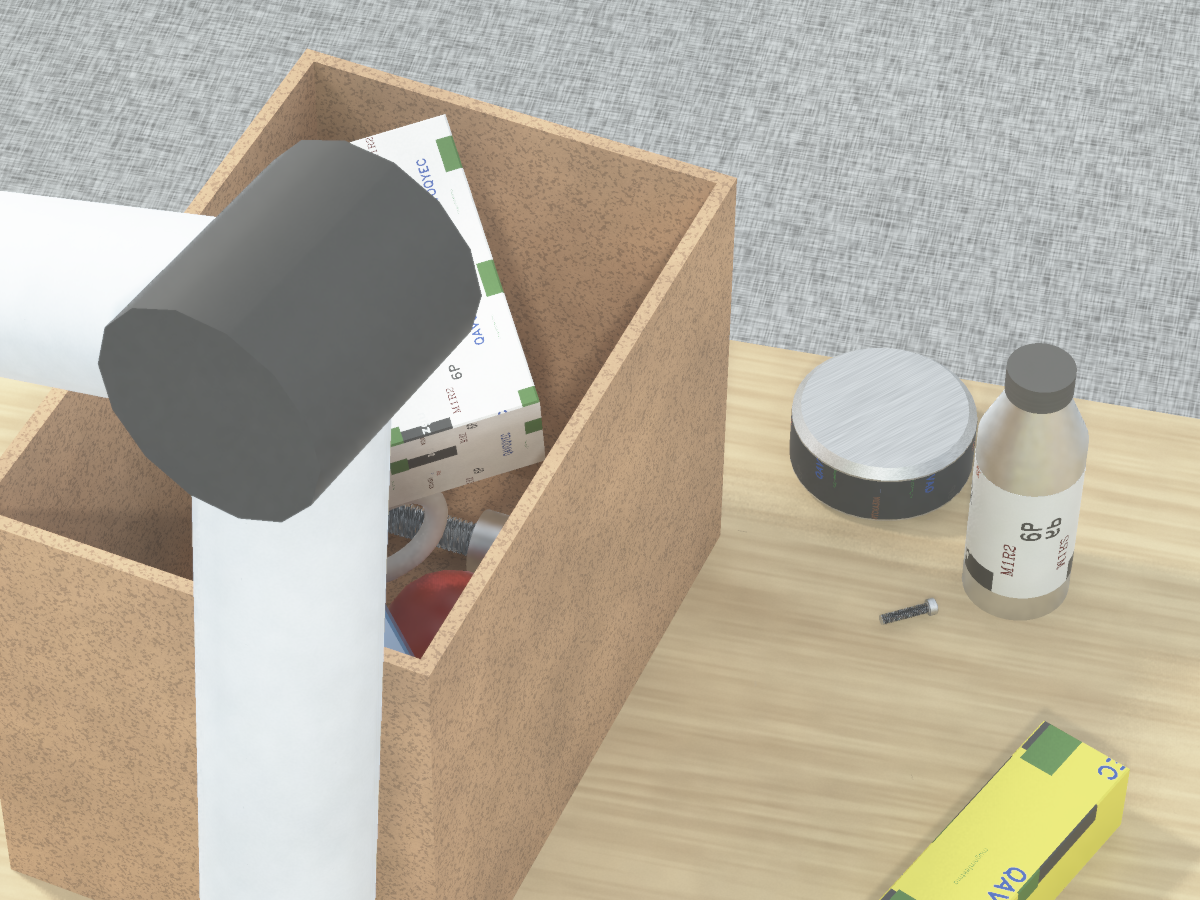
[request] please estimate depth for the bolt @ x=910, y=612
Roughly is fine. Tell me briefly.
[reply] I'd estimate 1.8 m.
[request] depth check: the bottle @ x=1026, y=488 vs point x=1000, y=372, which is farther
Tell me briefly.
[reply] Point x=1000, y=372 sits farther back.
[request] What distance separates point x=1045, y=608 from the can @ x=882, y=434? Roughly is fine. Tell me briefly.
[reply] About 0.1 m, straight-line.
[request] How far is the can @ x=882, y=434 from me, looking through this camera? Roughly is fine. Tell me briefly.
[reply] Depth: 1.9 m.
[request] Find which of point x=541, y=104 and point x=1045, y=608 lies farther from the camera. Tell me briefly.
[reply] Point x=541, y=104, it's more distant.
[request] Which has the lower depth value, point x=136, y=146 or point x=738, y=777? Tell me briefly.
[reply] Point x=738, y=777 is closer to the camera.
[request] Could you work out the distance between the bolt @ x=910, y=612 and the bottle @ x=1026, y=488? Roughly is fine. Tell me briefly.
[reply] I get 0.1 m.
